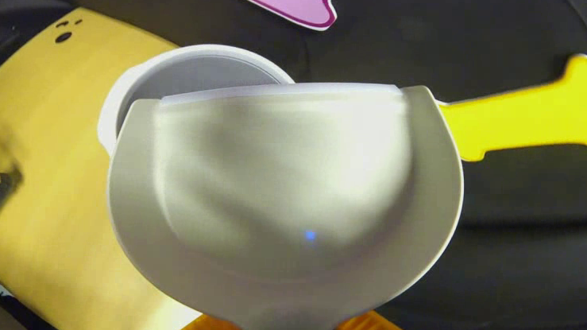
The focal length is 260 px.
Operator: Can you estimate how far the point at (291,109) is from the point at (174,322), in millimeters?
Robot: roughly 333 millimeters
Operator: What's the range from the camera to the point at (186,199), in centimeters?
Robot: I'd estimate 15.6 centimeters.
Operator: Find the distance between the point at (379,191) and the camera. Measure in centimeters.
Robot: Depth: 16.0 centimeters.
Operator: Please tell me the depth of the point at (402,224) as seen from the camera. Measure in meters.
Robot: Its depth is about 0.144 meters.
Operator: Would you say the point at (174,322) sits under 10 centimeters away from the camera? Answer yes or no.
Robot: no
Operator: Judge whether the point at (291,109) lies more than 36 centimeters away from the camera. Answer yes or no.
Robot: no
